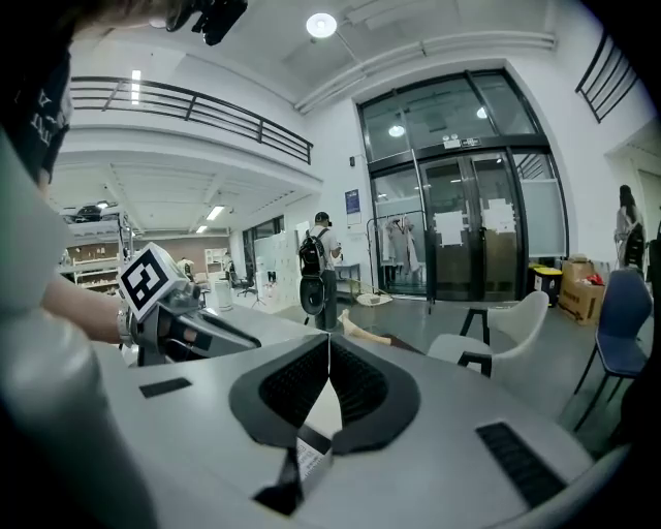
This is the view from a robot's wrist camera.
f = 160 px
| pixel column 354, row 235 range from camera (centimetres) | 291 |
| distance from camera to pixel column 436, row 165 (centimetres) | 215 |
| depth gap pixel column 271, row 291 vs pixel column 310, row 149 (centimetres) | 80 |
